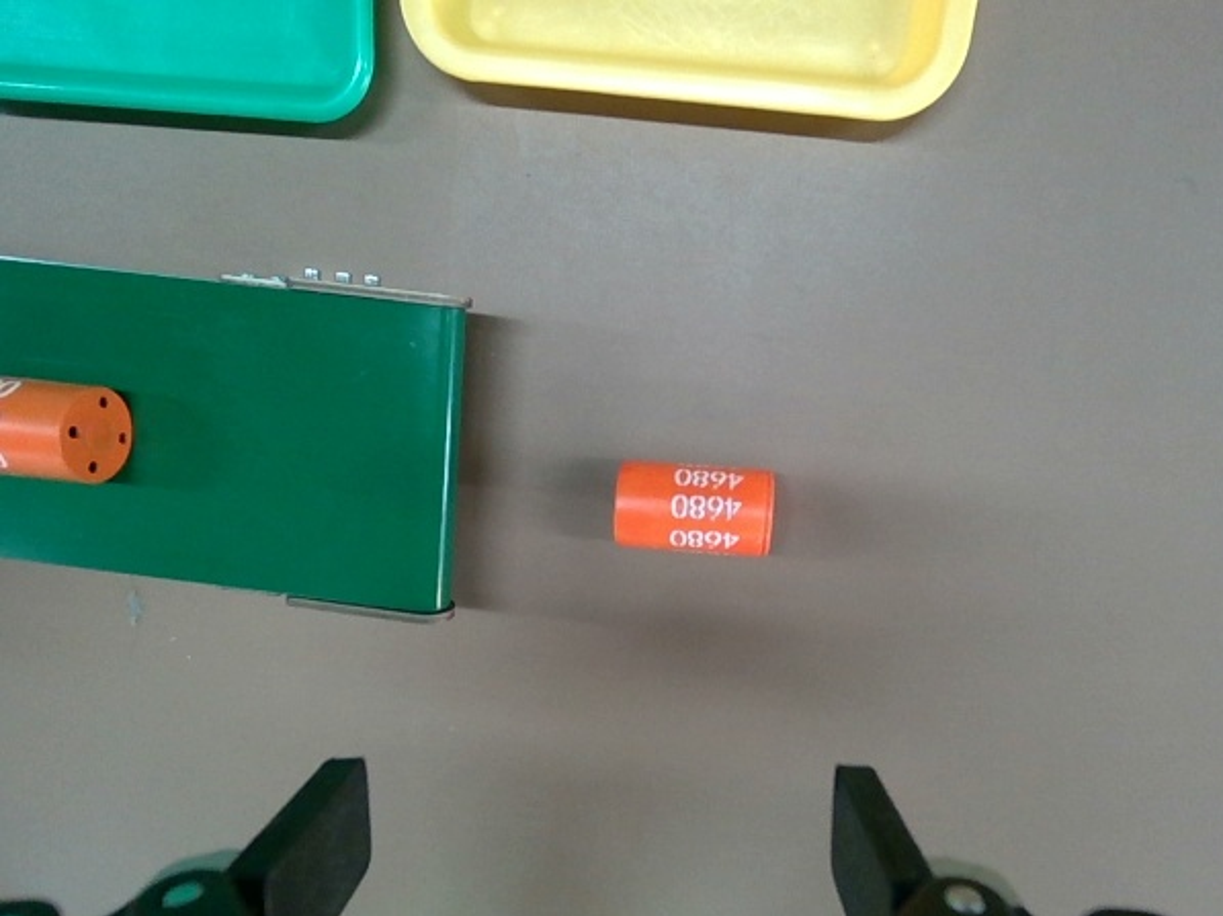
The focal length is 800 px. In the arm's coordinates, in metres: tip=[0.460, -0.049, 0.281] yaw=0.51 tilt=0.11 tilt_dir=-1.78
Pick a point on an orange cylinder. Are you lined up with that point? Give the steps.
Orange cylinder: pixel (697, 511)
Going straight down, the gripper lands at: (667, 522)
Gap right in the picture ≈ 0.015 m
Gap up in the picture ≈ 0.006 m
Picture right, in the arm's axes = (cos(yaw), sin(yaw)) = (cos(0.51), sin(0.51)) = (0.873, 0.488)
Picture up, in the arm's axes = (-sin(yaw), cos(yaw)) = (-0.488, 0.873)
Move = gap right × picture right + gap up × picture up = 0.015 × (0.873, 0.488) + 0.006 × (-0.488, 0.873) = (0.010, 0.013) m
New position = tip + move = (0.460, -0.049) + (0.010, 0.013) = (0.470, -0.036) m
Length of the move = √(0.010² + 0.013²) = 0.016 m
Lined up (within 0.02 m)? 0.016 < 0.02, so yes
